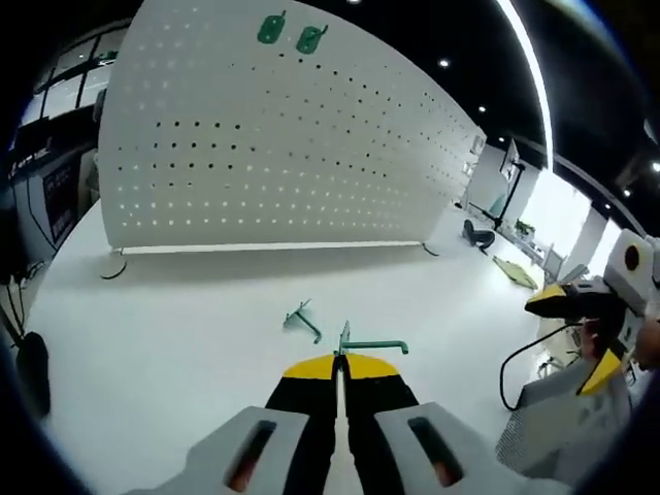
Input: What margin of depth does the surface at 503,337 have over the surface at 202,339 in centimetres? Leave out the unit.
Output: 14.0
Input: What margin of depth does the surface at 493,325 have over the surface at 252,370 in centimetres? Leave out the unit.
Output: 17.4
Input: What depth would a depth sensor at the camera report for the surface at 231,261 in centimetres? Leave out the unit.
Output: 28.4
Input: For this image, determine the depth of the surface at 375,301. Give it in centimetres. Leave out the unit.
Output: 31.1
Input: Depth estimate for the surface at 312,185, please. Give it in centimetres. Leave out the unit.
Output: 31.3
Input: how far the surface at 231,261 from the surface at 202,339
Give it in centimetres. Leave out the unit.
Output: 13.4
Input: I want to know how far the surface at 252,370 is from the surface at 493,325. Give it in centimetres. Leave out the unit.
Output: 43.7
